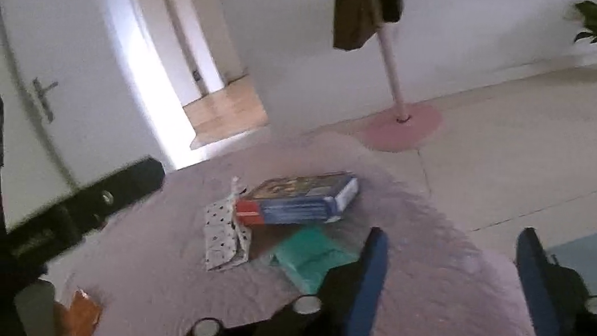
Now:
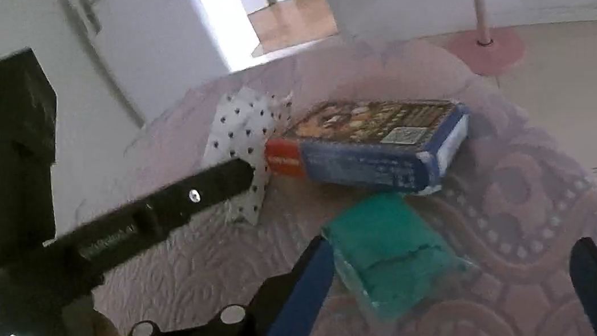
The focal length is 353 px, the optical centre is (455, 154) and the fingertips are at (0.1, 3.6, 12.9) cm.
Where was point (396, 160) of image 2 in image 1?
[314, 203]
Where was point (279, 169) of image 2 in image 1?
[245, 220]
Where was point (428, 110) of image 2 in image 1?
[332, 177]
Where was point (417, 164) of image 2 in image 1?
[325, 204]
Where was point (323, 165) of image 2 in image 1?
[273, 212]
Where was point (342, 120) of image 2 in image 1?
[281, 188]
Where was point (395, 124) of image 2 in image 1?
[313, 186]
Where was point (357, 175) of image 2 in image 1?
[293, 215]
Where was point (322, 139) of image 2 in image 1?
[271, 198]
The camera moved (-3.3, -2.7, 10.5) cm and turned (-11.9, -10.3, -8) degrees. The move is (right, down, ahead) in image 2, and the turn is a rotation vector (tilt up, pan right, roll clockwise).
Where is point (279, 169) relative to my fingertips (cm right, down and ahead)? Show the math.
Match in image 1: (245, 220)
Lens distortion: too large to triangulate
Depth by eye ≈ 15.2 cm
Right of the camera ≈ -8.3 cm
Down from the camera ≈ 0.7 cm
Offset = (right, down, depth) - fingertips = (-8.3, 0.7, 15.2) - (0.1, 3.6, 12.9) = (-8.4, -2.9, 2.3) cm
Between the fingers? no
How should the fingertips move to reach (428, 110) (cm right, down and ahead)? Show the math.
Match in image 1: (332, 177)
Lens distortion: too large to triangulate
Depth by eye ≈ 17.4 cm
Right of the camera = (x - centre x) × depth / focal length = (428 - 455) × 17.4 / 353 = -1.3 cm
Down from the camera = (y - centre y) × depth / focal length = (110 - 154) × 17.4 / 353 = -2.2 cm
Offset = (right, down, depth) - fingertips = (-1.3, -2.2, 17.4) - (0.1, 3.6, 12.9) = (-1.4, -5.8, 4.5) cm
Between the fingers? no
